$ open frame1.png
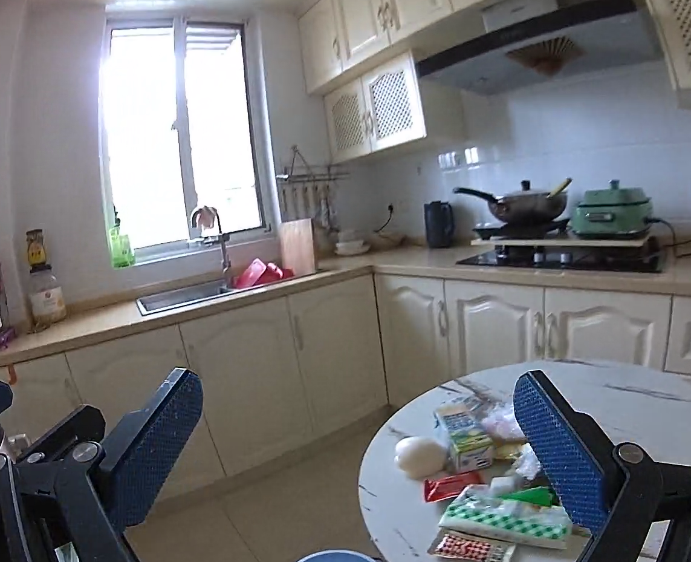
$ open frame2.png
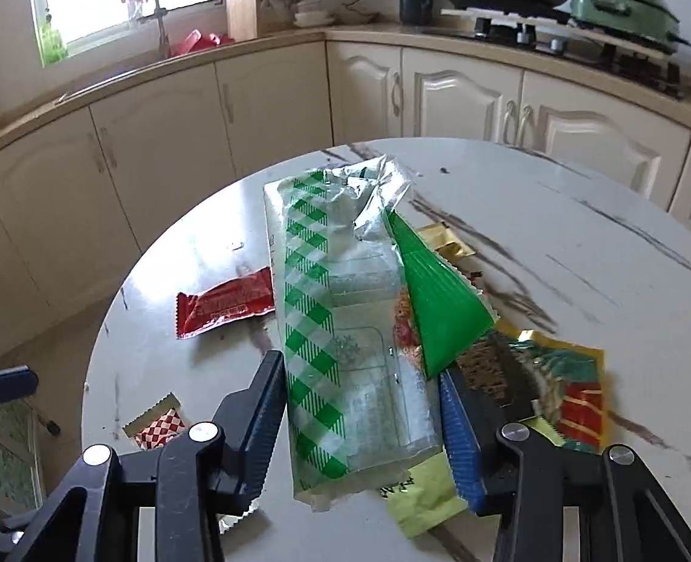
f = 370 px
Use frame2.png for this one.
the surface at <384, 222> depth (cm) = 13
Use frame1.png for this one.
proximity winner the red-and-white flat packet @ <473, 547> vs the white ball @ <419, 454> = red-and-white flat packet
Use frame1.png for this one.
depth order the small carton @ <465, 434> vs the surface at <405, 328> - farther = surface at <405, 328>
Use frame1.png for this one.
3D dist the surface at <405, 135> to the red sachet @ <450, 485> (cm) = 162
